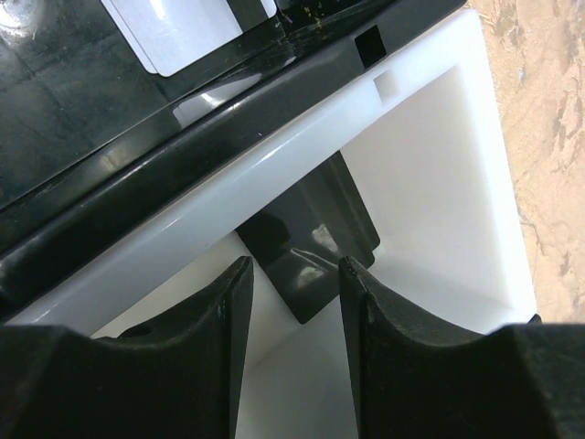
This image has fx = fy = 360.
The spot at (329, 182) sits 0.170 meters from the camera.
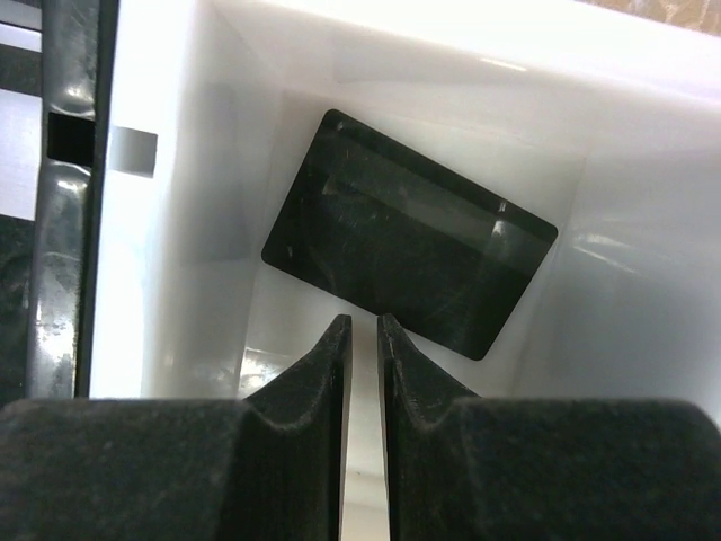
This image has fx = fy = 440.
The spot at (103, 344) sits 0.075 meters from the camera.
